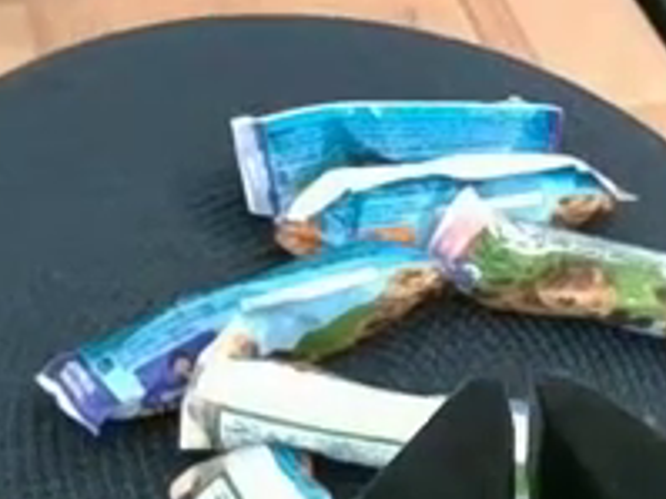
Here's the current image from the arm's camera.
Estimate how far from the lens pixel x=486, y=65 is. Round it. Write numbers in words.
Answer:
eighteen inches
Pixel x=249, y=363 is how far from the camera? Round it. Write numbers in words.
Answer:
thirteen inches
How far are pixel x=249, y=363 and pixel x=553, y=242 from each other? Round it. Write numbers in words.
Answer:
five inches
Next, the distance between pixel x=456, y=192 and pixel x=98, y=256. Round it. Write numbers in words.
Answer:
five inches
